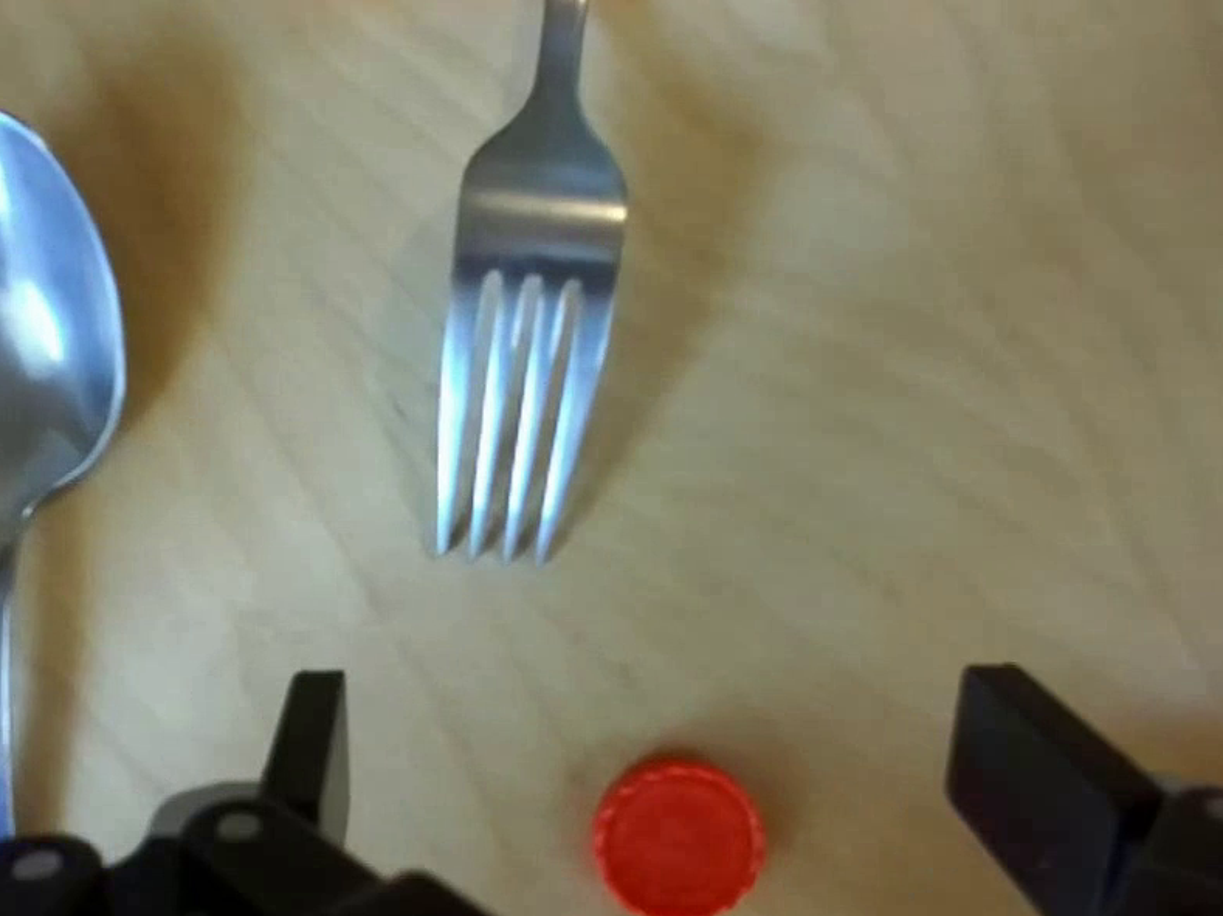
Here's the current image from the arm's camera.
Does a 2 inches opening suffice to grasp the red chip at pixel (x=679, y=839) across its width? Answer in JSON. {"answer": true}
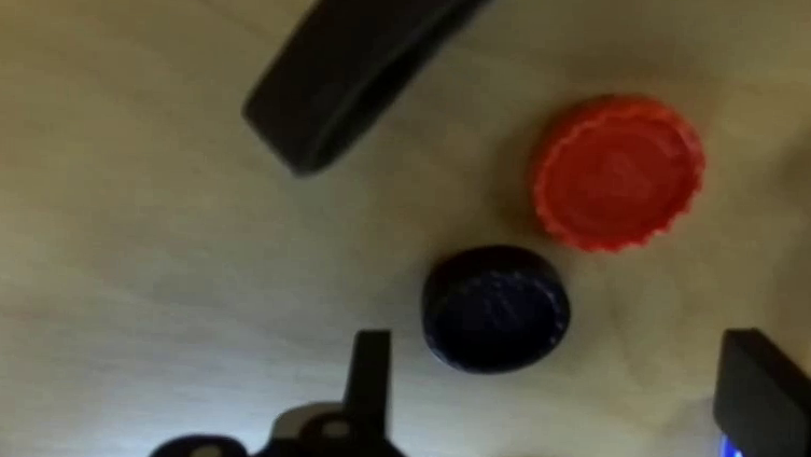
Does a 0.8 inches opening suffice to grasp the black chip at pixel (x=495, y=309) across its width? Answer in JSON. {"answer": false}
